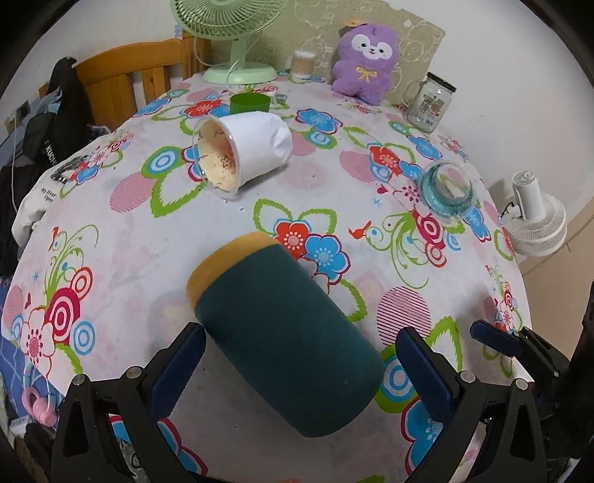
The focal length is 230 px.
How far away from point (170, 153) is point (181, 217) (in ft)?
0.358

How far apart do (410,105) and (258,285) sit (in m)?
0.536

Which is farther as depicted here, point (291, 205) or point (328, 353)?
point (291, 205)

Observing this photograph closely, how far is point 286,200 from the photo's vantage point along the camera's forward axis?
0.694ft

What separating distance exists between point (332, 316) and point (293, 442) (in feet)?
0.311

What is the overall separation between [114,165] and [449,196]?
467mm

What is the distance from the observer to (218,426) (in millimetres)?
111

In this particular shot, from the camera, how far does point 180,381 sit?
0.260ft

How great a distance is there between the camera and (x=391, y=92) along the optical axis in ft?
1.480

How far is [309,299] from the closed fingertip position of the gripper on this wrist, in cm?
2.9

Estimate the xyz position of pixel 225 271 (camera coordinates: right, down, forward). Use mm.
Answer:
(-35, 5, 105)

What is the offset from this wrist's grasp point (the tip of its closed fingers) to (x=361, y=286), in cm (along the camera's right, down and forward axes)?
(5.1, -1.3, 5.1)

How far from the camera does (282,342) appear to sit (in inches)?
3.71

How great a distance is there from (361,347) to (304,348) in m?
0.030

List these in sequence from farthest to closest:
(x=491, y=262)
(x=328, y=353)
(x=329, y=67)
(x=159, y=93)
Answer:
1. (x=159, y=93)
2. (x=329, y=67)
3. (x=491, y=262)
4. (x=328, y=353)

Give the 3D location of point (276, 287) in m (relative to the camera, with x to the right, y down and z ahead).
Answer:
(-0.010, 0.013, 0.105)

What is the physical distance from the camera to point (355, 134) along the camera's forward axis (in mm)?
310

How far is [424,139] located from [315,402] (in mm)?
503

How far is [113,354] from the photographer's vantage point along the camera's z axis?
0.375ft

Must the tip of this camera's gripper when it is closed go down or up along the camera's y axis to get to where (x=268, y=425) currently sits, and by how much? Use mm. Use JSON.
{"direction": "down", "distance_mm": 73}

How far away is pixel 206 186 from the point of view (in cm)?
20.4

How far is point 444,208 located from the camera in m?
0.255

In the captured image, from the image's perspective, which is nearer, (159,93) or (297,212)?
(297,212)

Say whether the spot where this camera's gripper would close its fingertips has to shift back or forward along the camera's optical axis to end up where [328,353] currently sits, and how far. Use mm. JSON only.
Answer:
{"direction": "back", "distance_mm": 37}

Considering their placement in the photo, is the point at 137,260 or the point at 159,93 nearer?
the point at 137,260

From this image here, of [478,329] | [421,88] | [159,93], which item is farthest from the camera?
[159,93]

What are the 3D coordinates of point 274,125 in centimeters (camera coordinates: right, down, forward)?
(-2.2, -11.8, 17.6)
